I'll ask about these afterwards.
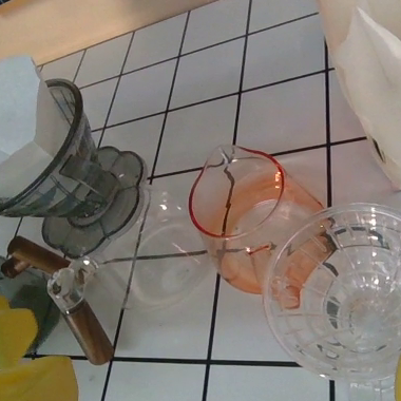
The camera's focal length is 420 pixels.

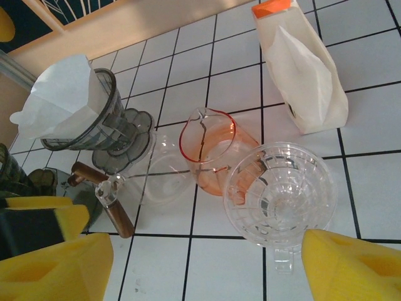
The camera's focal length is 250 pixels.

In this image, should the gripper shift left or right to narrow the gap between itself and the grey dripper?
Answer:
Left
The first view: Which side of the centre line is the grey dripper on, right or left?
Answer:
Left
